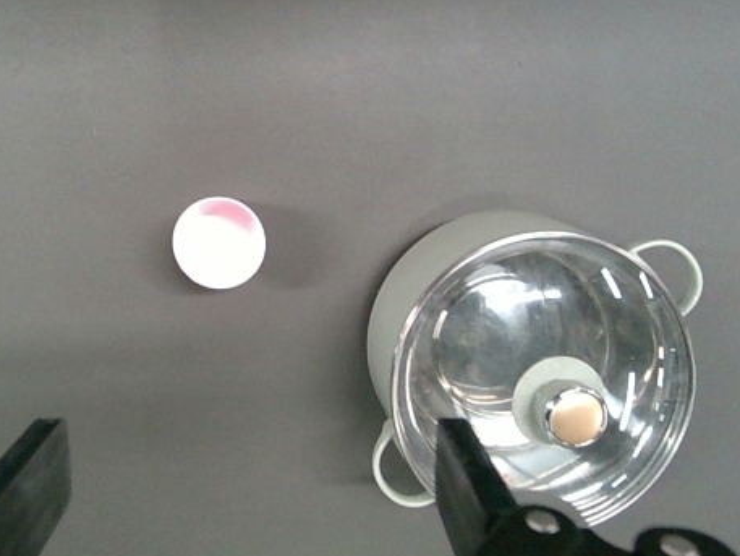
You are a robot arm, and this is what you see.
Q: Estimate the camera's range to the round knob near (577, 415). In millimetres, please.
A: Approx. 430 mm.
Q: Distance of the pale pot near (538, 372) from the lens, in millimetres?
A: Approx. 449 mm.
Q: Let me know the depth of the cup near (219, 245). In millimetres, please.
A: Approx. 567 mm.
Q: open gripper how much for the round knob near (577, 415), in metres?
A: Approx. 0.040 m.
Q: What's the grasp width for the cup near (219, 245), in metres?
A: Approx. 0.082 m.
